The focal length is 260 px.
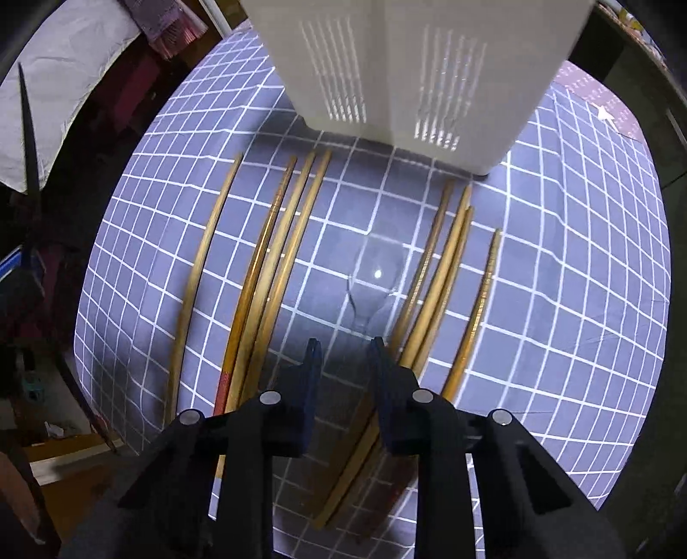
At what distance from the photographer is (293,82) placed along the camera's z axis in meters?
0.115

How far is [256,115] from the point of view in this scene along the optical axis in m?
0.188

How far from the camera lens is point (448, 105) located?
3.72 inches

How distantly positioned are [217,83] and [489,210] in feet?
0.986

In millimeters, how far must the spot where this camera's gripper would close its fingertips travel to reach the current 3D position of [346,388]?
31

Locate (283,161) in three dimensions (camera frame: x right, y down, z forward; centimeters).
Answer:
(-4.2, -9.0, 17.6)

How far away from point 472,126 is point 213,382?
22.1 cm

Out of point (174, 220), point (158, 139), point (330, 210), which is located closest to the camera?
point (330, 210)

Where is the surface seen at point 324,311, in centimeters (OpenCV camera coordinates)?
(-0.9, 1.6, 15.6)

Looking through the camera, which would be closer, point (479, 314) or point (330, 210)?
point (479, 314)

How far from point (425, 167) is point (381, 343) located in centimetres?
11.9

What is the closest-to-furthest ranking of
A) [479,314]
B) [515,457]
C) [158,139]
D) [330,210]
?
[515,457] < [479,314] < [330,210] < [158,139]

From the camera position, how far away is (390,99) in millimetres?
107

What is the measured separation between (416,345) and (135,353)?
22.9cm

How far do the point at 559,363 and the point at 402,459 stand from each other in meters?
0.123

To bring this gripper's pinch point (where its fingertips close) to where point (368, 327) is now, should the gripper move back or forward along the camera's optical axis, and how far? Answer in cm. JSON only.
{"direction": "forward", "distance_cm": 2.2}

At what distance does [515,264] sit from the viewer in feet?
0.461

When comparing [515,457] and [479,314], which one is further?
[479,314]

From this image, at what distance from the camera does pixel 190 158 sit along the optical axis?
0.194 metres

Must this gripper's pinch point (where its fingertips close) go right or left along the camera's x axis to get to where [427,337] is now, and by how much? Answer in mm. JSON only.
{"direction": "right", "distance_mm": 48}

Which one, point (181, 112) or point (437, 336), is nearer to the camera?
point (437, 336)

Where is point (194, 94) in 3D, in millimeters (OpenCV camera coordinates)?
(-171, -221, 214)

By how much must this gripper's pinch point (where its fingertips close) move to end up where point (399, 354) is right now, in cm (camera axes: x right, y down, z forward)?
(3.3, 0.4, 1.6)

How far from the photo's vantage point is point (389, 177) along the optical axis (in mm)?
161

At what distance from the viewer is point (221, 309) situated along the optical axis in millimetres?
167

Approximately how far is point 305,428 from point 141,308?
0.197m

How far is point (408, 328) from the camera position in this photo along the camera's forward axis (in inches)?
5.74
